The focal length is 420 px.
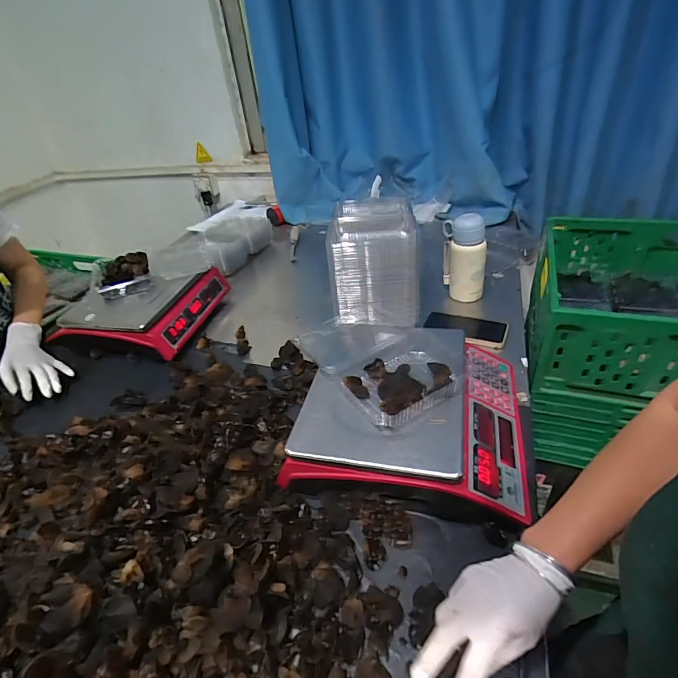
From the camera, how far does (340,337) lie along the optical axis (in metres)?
0.715

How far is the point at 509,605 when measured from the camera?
1.222 ft

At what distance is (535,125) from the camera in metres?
1.184

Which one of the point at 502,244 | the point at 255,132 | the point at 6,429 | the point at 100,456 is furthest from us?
the point at 255,132

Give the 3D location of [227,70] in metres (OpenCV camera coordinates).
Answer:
(-0.493, -1.191, 1.846)

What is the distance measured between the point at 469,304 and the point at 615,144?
678 millimetres

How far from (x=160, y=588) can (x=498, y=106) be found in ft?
4.286

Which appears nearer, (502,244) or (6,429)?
(6,429)

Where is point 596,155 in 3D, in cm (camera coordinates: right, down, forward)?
(71.9, -51.1, 116.0)

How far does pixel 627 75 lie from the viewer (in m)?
1.037

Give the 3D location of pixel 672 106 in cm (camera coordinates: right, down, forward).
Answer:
(84.3, -58.9, 105.1)

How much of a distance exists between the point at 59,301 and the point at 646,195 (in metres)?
1.800

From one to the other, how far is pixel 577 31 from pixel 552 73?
92 mm

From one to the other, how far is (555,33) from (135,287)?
1.170m

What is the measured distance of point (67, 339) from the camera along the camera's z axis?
36.29 inches

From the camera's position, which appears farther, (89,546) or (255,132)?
(255,132)

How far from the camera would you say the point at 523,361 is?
0.777 m

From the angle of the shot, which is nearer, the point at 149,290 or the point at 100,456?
the point at 100,456

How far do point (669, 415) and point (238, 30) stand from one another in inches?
75.48

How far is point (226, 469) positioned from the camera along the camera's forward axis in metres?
0.586

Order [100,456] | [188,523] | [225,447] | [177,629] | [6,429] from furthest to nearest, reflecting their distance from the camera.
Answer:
[6,429] → [100,456] → [225,447] → [188,523] → [177,629]

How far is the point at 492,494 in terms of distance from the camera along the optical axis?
0.505 m

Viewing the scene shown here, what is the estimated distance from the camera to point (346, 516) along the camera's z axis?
556 mm
